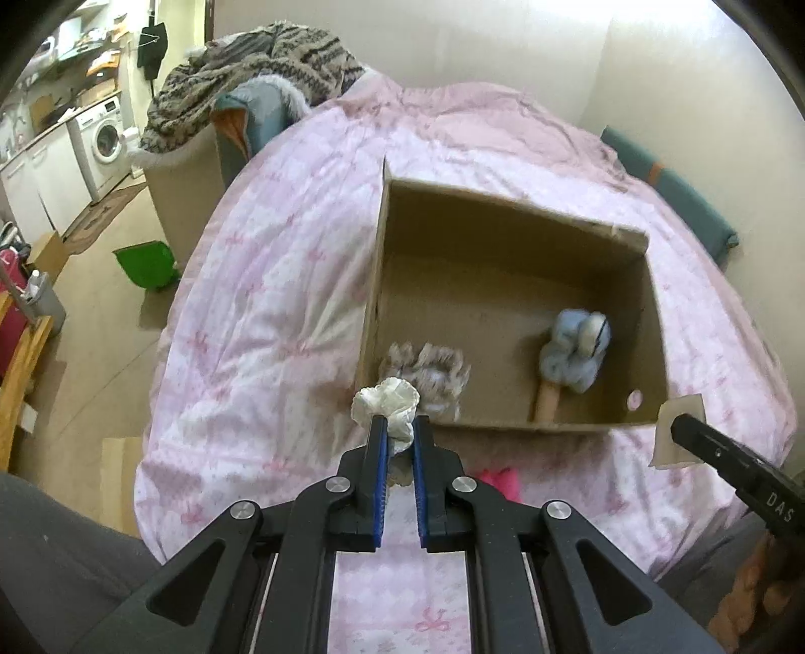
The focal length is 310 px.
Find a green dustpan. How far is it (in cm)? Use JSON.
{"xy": [146, 264], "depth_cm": 79.1}
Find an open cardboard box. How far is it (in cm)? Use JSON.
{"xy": [503, 201], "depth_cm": 23.8}
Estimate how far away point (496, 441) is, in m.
0.266
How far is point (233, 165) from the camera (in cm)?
42.1
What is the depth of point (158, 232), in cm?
114.7
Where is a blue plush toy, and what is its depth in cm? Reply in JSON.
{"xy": [576, 352], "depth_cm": 27.5}
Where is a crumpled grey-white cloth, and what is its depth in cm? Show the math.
Location: (433, 370)
Edges: (379, 368), (463, 389)
Apparent span = √((463 - 379)² + (389 - 368)²) = 87 px
Actual span ≈ 7.8 cm
Depth = focal length × actual span / apparent span = 310 × 7.8 / 87 = 27.8 cm
